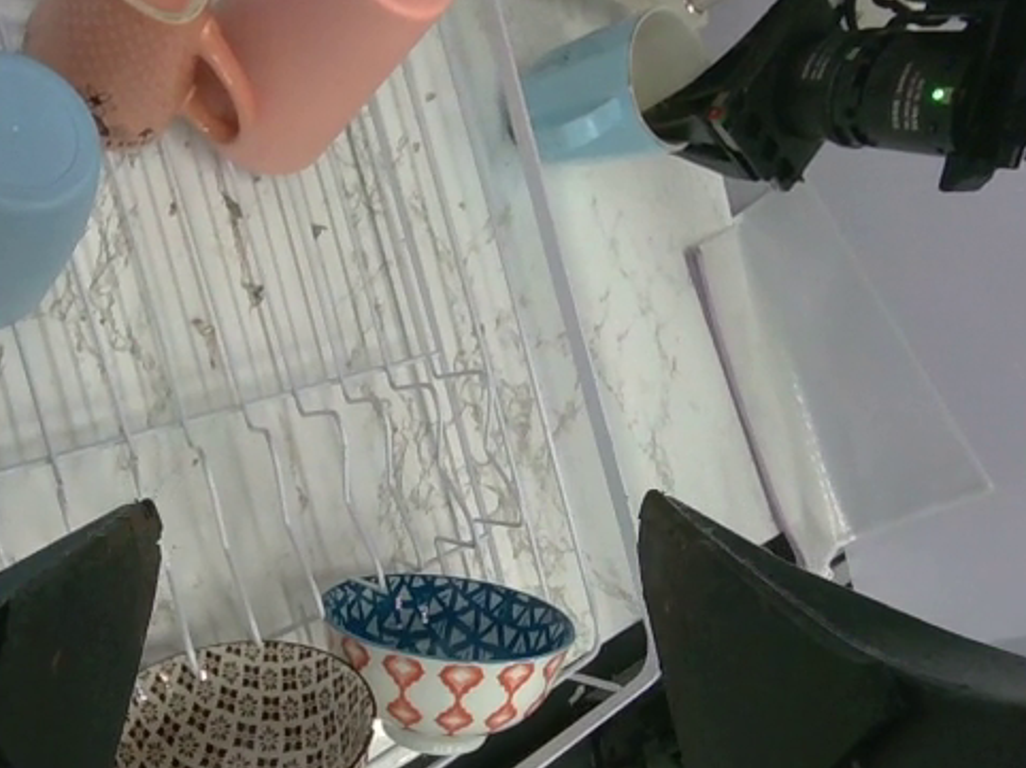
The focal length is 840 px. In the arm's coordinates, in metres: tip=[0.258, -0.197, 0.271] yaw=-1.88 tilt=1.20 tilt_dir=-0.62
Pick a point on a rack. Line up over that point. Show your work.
Rack: pixel (324, 360)
Spot straight below the gripper: (24, 564)
Offset right in the image: about 0.146 m
Offset up in the image: about 0.114 m
Image right, in the arm's axes = (cos(yaw), sin(yaw)) = (cos(-1.88), sin(-1.88)) = (-0.304, -0.953)
Image up, in the arm's axes = (-sin(yaw), cos(yaw)) = (0.953, -0.304)
Move = offset right * image right + offset up * image up = 0.146 * (-0.304, -0.953) + 0.114 * (0.953, -0.304) = (0.064, -0.174) m
New position = tip + move = (0.258, -0.197) + (0.064, -0.174) = (0.322, -0.371) m
Length of the move = sqrt(0.064^2 + (-0.174)^2) = 0.185 m
Lined up to begin with (within 0.02 m)? 0.185 >= 0.02, so no
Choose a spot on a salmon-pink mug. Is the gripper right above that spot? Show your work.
Salmon-pink mug: pixel (122, 24)
Spot straight below the gripper: (24, 564)
Offset right in the image: about -0.008 m, ignoring height (the point only appears right of the landing spot because of the viewpoint)
Offset up in the image: about 0.193 m
Image right, in the arm's axes = (cos(yaw), sin(yaw)) = (cos(-1.88), sin(-1.88)) = (-0.304, -0.953)
Image up, in the arm's axes = (-sin(yaw), cos(yaw)) = (0.953, -0.304)
Move = offset right * image right + offset up * image up = -0.008 * (-0.304, -0.953) + 0.193 * (0.953, -0.304) = (0.186, -0.051) m
New position = tip + move = (0.258, -0.197) + (0.186, -0.051) = (0.444, -0.248) m
Length of the move = sqrt(0.186^2 + (-0.051)^2) = 0.193 m
Lined up (within 0.02 m)? 0.193 >= 0.02, so no
